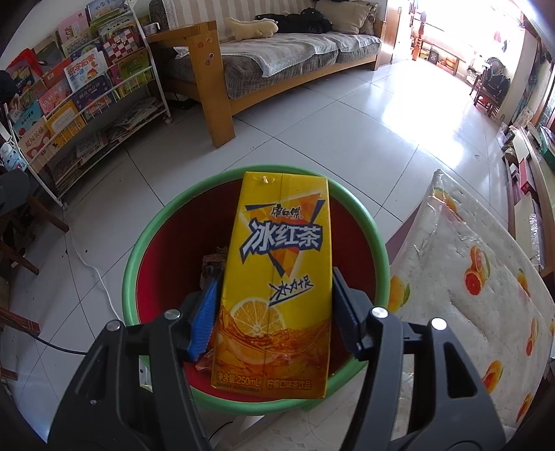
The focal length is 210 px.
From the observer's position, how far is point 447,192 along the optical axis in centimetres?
25.0

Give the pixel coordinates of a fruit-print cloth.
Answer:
(486,278)

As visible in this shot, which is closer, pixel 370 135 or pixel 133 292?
pixel 133 292

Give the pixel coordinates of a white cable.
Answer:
(100,277)

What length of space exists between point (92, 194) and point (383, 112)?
6.032 ft

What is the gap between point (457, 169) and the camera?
90.5cm

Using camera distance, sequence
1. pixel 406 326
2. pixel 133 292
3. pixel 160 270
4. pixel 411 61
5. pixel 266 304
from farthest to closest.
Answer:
pixel 411 61 > pixel 160 270 > pixel 133 292 > pixel 266 304 > pixel 406 326

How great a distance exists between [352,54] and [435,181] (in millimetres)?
1468

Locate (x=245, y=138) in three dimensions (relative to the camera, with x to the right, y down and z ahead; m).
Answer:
(-0.150, -0.388, 0.989)

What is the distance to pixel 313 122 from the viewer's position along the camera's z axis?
105.0cm

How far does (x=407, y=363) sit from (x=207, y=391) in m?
0.185

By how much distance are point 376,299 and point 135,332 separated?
0.542 feet

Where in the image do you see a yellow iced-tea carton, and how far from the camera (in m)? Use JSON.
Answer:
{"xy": [278, 278], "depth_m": 0.103}

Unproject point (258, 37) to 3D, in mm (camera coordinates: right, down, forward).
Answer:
(-104, -1094, 950)

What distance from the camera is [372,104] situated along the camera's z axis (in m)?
1.198

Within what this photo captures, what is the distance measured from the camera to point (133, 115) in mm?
996

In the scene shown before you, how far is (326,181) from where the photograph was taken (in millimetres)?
132

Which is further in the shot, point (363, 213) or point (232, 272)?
point (363, 213)

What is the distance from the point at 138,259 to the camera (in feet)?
0.582

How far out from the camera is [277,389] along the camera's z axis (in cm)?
7.6
